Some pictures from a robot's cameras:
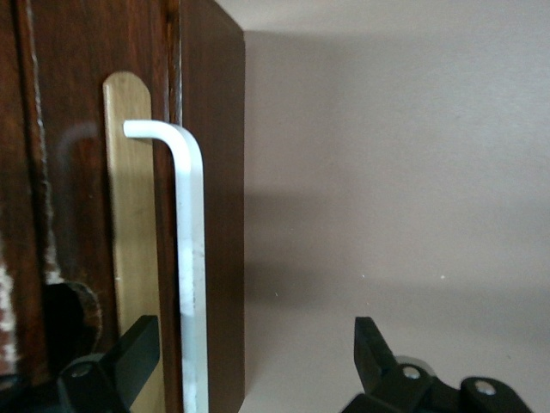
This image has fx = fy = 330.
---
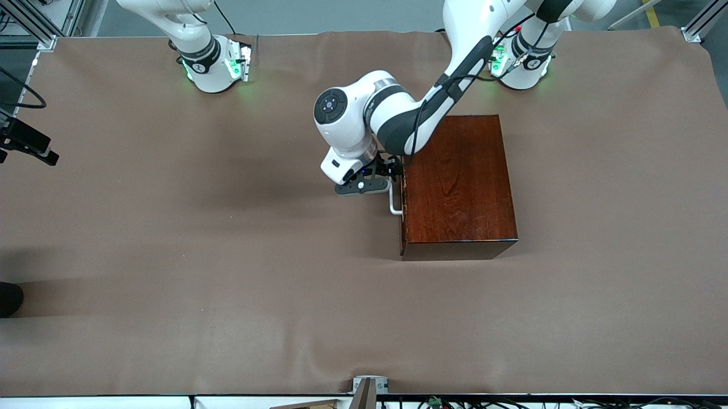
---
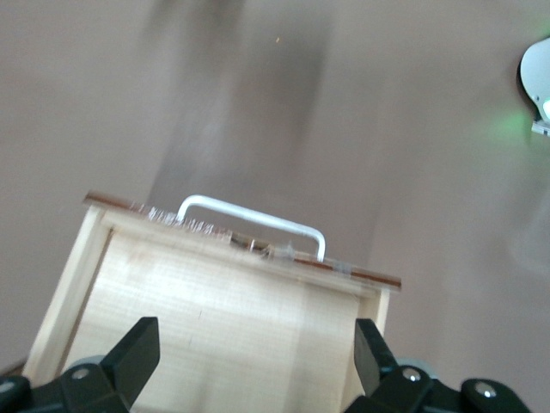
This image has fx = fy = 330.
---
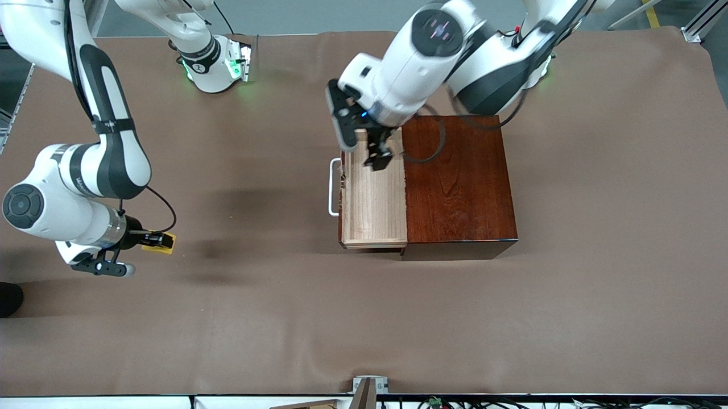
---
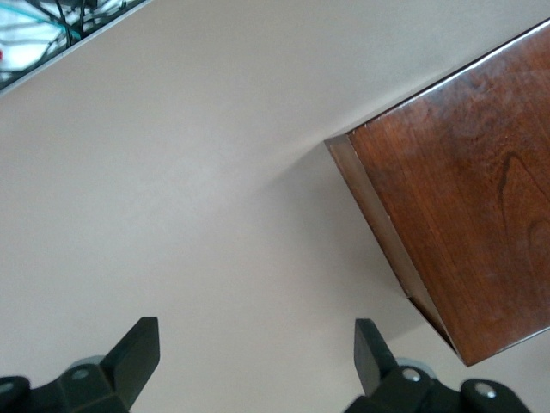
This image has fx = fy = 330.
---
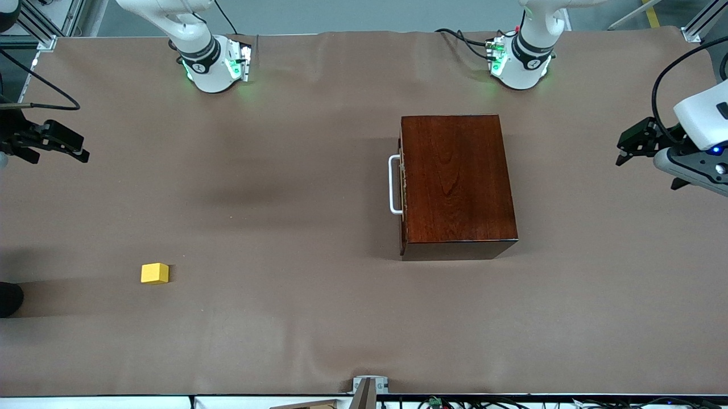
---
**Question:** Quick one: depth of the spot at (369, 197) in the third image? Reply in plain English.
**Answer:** It's 0.548 m away.

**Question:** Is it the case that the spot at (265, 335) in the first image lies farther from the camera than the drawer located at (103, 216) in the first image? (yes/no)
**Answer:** yes

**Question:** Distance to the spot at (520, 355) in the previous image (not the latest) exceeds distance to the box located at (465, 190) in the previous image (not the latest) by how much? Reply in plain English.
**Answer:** 0.262 m.

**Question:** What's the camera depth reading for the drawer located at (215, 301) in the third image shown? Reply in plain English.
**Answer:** About 0.365 m.

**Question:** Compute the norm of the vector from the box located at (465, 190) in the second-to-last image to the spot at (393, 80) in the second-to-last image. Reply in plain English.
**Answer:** About 0.273 m.

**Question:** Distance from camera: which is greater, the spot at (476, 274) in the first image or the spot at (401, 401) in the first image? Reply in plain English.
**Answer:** The spot at (476, 274) in the first image lies farther out.

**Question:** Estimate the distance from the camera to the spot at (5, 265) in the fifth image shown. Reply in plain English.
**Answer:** I'd estimate 0.643 m.

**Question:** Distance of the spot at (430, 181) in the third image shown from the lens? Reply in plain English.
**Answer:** Roughly 0.571 m.

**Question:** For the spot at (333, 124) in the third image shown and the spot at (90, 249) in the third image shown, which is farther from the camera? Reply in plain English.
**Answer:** The spot at (333, 124) in the third image shown, I'd say.

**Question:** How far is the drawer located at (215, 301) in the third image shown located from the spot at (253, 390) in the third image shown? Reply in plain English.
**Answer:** Roughly 0.103 m in a straight line.

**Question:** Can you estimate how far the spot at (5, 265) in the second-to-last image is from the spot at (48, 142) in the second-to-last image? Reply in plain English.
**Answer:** About 0.259 m.

